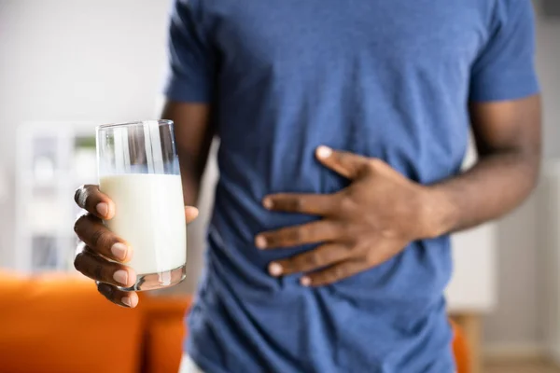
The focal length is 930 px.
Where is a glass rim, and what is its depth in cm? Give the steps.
Pixel: (133, 124)
Opposite edges: (95, 127), (172, 120)
Apparent size = sqrt((172 - 95)^2 + (127 - 120)^2) = 77 px
Physical size ≈ 6.3 cm
Distance = focal length * physical size / apparent size = 930 * 6.3 / 77 = 76.1 cm
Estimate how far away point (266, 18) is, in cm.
86.6
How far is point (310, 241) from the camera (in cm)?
82.9
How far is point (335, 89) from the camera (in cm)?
85.3
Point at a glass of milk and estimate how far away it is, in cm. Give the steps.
Pixel: (146, 197)
Opposite edges: (129, 124), (164, 286)
Apparent size = sqrt((164 - 129)^2 + (286 - 124)^2) = 166 px
Physical size ≈ 13.9 cm
Distance = focal length * physical size / apparent size = 930 * 13.9 / 166 = 77.9 cm
